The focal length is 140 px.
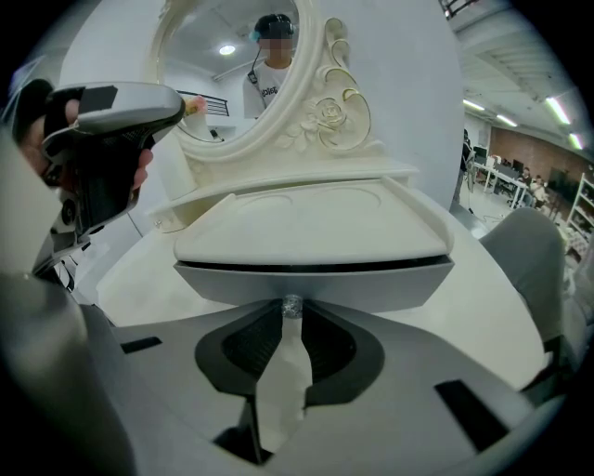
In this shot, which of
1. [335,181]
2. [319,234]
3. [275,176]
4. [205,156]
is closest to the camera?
[319,234]

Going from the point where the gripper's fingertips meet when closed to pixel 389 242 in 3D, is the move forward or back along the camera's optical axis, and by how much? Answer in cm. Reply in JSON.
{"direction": "back", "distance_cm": 2.2}

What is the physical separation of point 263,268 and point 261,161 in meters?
0.299

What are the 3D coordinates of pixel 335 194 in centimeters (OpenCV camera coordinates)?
(4.7, -4.7, 15.9)

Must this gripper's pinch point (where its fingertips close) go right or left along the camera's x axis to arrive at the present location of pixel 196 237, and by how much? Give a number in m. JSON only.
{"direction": "left", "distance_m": 0.104}

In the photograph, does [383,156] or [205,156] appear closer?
[383,156]

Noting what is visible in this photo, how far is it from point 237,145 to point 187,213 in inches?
9.27

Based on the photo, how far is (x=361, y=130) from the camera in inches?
9.40

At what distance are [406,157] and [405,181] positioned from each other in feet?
0.545

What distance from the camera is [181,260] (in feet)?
0.411

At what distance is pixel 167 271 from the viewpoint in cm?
21.6

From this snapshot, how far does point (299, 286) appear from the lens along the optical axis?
10.8cm

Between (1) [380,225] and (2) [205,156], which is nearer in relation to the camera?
(1) [380,225]

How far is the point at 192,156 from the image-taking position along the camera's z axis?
12.25 inches

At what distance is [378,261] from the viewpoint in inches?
3.85

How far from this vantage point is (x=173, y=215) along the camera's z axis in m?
0.322

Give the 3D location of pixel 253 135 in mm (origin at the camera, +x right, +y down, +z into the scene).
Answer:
(-97, -227, 275)

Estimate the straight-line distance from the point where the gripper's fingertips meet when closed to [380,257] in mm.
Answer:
78

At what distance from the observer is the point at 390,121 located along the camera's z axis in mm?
227

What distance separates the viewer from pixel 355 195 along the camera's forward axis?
6.02 inches

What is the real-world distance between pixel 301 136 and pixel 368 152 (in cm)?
15.2

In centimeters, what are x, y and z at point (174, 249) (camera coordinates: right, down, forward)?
(-13.1, 1.6, 12.3)

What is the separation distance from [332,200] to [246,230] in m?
0.097

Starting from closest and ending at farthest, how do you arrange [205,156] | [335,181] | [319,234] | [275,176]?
1. [319,234]
2. [335,181]
3. [275,176]
4. [205,156]

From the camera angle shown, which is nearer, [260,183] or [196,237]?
[196,237]

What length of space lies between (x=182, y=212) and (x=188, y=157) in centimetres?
15.8

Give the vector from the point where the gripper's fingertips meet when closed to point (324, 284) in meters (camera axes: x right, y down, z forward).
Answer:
(0.029, -0.014, -0.002)
